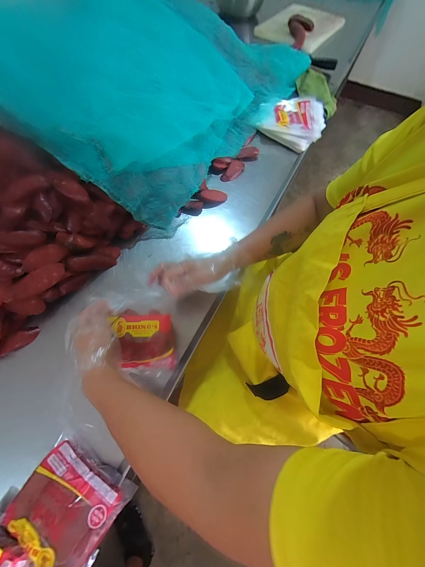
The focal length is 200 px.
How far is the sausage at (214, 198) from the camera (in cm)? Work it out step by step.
Endpoints: (198, 199), (227, 197)
Physical span ≈ 7.6 cm
Apparent span = √((227 - 198)² + (199 - 197)²) = 29 px
Distance from the camera = focal length × physical span / apparent span = 200 × 7.6 / 29 = 52.4 cm
